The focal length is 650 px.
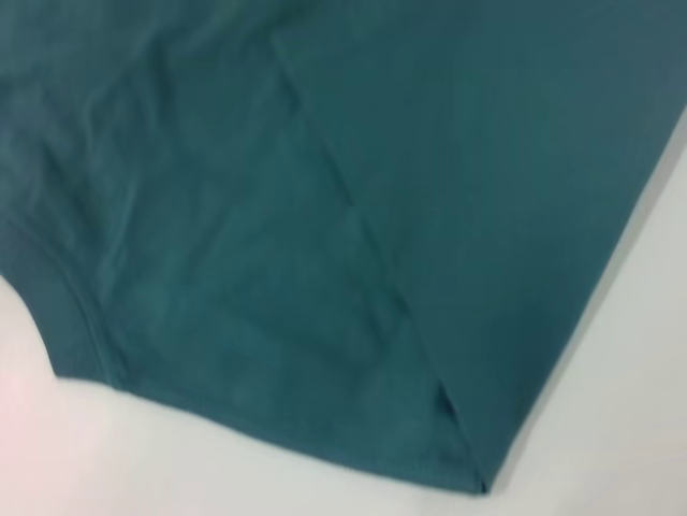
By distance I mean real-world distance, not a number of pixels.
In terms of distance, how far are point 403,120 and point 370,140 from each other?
0.015m

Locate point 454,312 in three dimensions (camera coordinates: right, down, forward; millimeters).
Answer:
(40, 20, 247)

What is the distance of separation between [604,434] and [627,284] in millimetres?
55

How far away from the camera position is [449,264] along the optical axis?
0.822 ft

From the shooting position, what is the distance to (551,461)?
23.3 centimetres

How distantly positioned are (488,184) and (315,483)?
0.433 ft

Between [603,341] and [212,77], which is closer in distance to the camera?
[603,341]

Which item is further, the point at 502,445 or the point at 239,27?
the point at 239,27

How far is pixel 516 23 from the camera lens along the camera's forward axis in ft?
0.881

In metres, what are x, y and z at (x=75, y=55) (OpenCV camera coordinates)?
(-0.124, -0.093, 0.297)

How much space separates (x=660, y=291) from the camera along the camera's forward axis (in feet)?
0.783

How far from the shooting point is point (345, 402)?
246mm

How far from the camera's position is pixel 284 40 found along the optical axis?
0.284 metres

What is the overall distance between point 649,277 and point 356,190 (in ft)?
0.377

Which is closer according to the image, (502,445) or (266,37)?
(502,445)

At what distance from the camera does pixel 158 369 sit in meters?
0.260

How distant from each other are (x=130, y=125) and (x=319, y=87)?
8.5cm

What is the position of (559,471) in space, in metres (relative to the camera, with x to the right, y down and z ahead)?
(0.074, 0.075, 0.232)

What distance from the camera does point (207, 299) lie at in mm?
263

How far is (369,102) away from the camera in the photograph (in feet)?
0.889

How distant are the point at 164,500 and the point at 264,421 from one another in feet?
0.160
